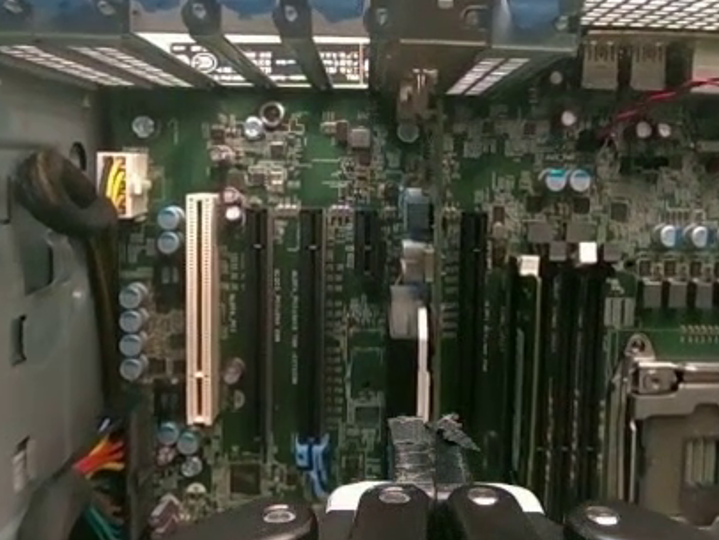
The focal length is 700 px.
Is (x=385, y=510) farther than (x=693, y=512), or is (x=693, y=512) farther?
(x=693, y=512)

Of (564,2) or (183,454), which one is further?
(183,454)

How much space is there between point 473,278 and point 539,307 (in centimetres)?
2.7

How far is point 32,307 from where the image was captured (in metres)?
0.224

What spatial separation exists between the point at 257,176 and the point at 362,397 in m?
0.095

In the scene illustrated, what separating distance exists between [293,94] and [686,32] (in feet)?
0.462

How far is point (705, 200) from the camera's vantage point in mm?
266

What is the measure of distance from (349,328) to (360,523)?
0.564 feet

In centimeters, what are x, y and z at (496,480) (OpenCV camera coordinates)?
(5.4, 8.3, 27.7)

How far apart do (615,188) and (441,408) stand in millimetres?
109

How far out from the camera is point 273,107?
26.2 cm

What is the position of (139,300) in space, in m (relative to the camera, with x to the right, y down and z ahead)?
(-0.082, 0.011, 0.267)

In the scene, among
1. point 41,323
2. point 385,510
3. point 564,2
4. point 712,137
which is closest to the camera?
point 385,510

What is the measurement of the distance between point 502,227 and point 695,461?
0.123 meters

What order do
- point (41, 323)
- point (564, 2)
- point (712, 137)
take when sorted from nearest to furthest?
point (564, 2), point (41, 323), point (712, 137)

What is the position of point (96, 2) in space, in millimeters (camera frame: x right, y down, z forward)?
(-58, -59, 153)

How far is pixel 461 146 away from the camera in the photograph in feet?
0.868

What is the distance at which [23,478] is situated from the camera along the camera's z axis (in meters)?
0.223

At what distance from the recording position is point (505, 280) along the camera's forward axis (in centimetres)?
27.0

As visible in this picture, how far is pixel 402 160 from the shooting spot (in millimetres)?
266

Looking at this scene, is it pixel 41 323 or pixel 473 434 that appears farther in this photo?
pixel 473 434

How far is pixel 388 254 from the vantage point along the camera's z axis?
0.269m

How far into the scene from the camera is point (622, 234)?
268 mm
